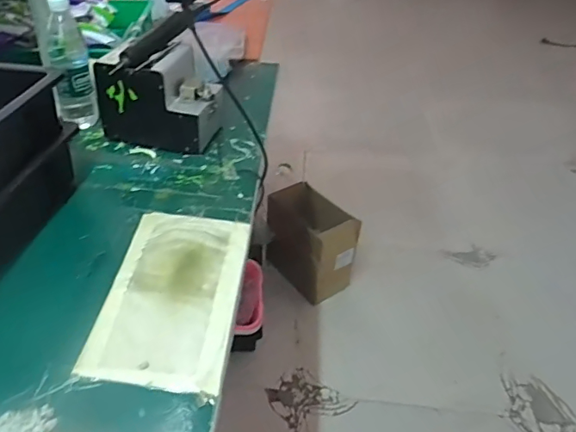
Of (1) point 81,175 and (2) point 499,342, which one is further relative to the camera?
(2) point 499,342

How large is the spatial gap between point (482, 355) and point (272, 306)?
2.004 ft

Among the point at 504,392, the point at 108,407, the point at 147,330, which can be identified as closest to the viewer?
the point at 108,407

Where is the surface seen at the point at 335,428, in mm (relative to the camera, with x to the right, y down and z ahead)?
(116, 547, 1308)

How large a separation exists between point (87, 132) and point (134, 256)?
363 mm

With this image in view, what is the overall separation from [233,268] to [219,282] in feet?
0.099

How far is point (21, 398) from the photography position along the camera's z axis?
0.466 metres

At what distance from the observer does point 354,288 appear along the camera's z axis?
150.9 centimetres

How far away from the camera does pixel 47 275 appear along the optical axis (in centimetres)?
59.8

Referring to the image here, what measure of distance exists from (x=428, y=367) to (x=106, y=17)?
1286mm

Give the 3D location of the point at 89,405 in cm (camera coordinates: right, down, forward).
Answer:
(-19.3, 18.4, 46.6)

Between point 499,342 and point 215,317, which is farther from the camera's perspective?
point 499,342

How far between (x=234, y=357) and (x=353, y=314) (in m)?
0.385

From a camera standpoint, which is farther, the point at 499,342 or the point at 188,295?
the point at 499,342

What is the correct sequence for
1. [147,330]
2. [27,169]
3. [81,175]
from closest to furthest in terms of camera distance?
[147,330]
[27,169]
[81,175]

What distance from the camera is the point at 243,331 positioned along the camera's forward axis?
1325mm

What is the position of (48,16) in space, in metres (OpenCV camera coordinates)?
(-0.401, -0.333, 0.772)

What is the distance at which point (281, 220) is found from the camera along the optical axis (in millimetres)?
1576

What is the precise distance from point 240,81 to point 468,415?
3.397ft

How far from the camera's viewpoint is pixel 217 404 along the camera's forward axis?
486 millimetres

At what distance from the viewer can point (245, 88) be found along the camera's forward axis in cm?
105.2

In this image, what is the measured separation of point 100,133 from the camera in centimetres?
85.9

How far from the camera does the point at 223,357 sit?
1.720 feet
